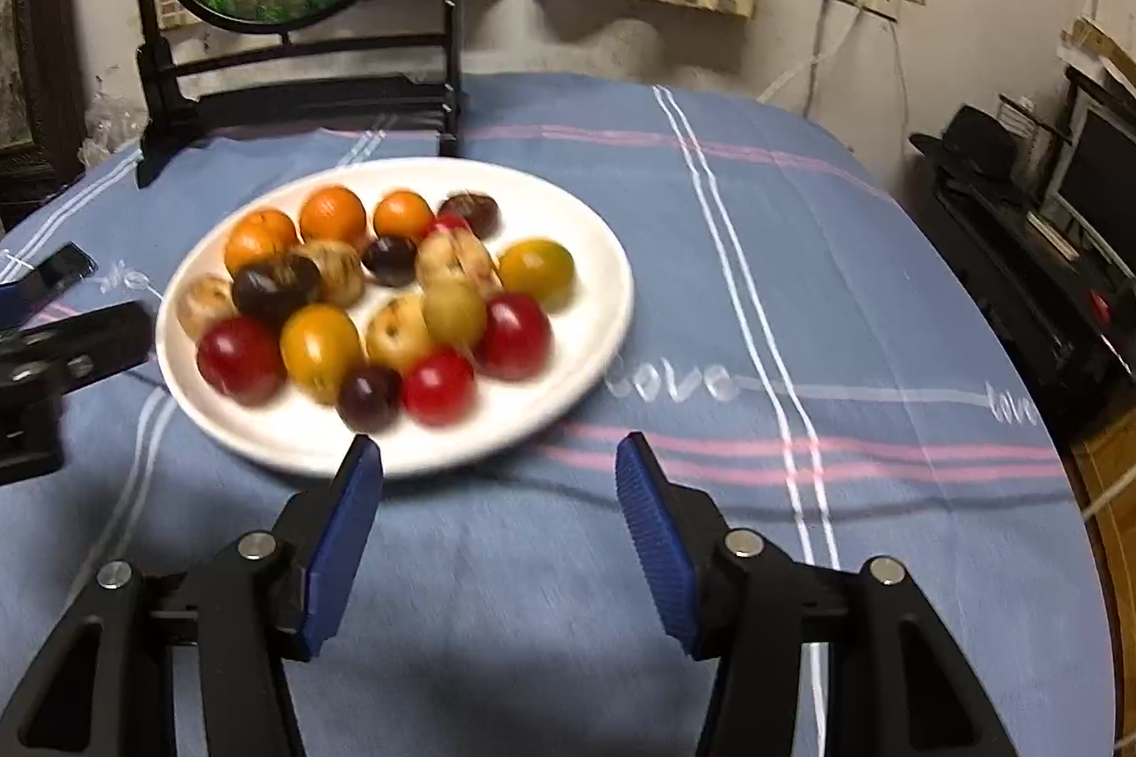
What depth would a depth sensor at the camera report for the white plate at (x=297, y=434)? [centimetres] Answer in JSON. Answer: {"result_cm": 21}
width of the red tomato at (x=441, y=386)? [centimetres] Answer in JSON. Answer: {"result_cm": 3}
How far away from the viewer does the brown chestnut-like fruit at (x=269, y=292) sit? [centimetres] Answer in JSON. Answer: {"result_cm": 21}
